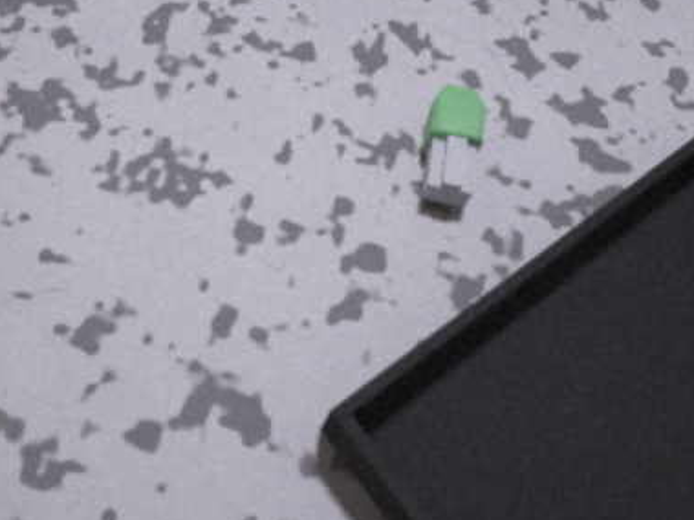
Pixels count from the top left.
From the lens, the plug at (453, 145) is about 16 cm away.
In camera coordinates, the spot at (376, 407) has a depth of 14 cm.
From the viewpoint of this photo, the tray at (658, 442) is 14 cm away.
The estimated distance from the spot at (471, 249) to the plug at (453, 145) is 3 cm.
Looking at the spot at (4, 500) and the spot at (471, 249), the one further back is the spot at (471, 249).
